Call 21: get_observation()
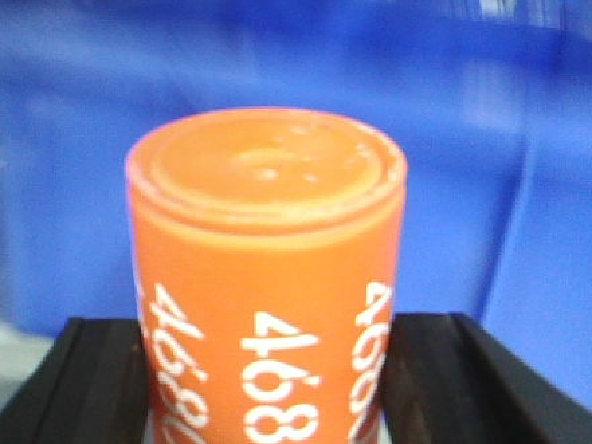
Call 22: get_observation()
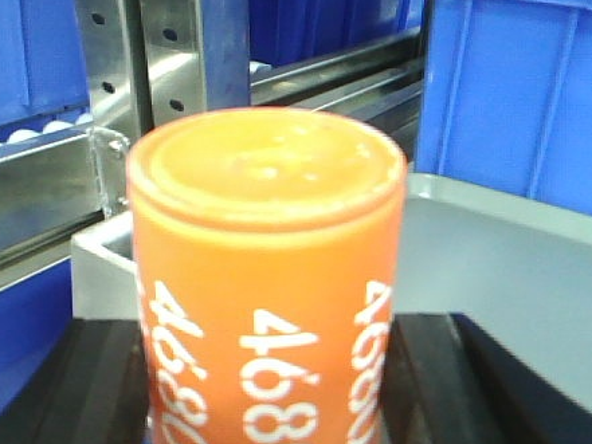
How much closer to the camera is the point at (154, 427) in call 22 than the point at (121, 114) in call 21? 175 mm.
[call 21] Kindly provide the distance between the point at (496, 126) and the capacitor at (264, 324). About 188 mm.
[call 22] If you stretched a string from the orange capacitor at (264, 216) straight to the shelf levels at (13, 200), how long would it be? About 428 mm.
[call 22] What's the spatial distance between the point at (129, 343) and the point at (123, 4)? About 374 mm.
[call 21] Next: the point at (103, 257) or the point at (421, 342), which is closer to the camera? The point at (421, 342).
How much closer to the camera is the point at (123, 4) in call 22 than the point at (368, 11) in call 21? 269 mm.
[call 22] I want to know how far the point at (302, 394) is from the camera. About 100 mm.
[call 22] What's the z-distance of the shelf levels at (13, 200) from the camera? About 466 mm.
